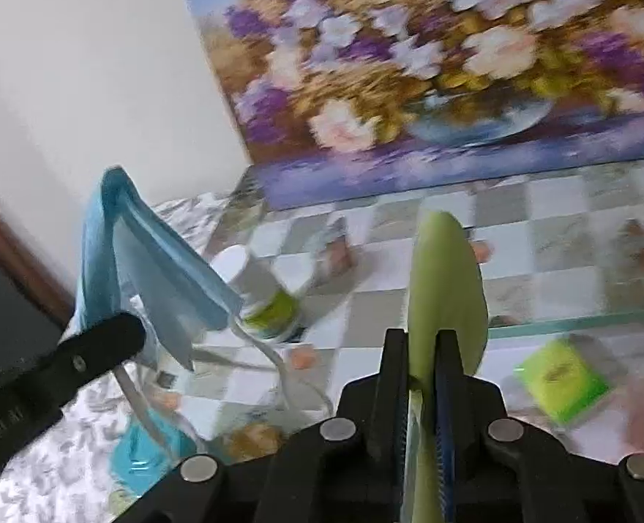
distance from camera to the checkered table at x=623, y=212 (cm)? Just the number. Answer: 36.3
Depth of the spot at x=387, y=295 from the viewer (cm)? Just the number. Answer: 44.7
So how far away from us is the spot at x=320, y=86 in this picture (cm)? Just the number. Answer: 49.9
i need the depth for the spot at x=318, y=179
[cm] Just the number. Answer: 58.1
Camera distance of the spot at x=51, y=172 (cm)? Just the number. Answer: 96.4
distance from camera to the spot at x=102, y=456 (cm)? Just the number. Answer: 48.0
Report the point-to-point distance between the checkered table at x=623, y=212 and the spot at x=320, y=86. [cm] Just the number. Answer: 36.3
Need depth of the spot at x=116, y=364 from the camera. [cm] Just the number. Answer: 16.3
